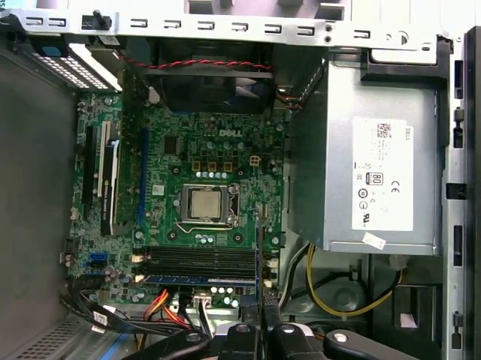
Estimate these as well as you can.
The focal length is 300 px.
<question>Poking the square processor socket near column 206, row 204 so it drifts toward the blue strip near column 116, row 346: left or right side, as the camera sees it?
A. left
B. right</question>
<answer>B</answer>
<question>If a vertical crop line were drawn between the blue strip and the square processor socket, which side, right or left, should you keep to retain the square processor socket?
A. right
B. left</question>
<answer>A</answer>
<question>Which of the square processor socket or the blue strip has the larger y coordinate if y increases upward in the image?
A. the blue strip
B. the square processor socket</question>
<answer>B</answer>
